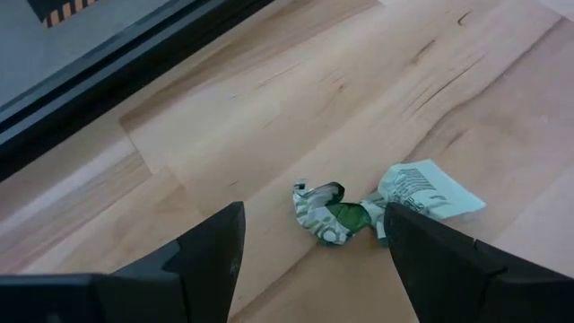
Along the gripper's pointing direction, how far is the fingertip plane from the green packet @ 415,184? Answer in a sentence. The green packet @ 415,184 lies ahead of the gripper tips, along the gripper axis, by 2.3 centimeters.
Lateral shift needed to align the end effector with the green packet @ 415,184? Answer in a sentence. The TCP must translate sideways to align with the green packet @ 415,184, by 4.7 centimeters to the right.
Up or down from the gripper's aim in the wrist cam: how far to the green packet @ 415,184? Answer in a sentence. In the end effector frame, the vertical misalignment between the approach axis and the green packet @ 415,184 is 0.2 centimeters up.
